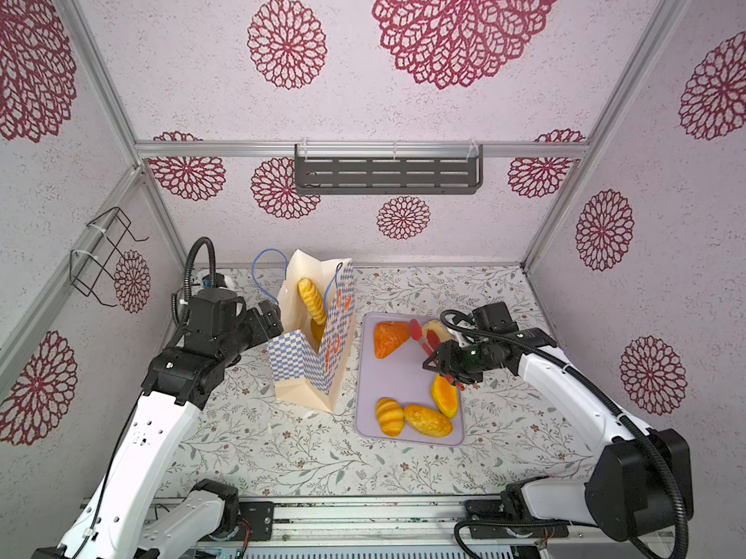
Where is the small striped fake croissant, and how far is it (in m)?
(390, 414), 0.866 m
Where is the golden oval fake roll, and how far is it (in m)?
(426, 421), 0.843 m
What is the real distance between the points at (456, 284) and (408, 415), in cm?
51.8
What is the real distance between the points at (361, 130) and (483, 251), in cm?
60.9
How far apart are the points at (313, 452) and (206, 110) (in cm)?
87.0
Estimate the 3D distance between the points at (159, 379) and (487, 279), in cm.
104.7
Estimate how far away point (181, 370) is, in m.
0.470
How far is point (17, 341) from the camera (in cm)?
60.3
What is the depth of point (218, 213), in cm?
112.2
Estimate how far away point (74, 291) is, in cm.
71.2
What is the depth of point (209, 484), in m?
0.675
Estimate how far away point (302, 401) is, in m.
0.903
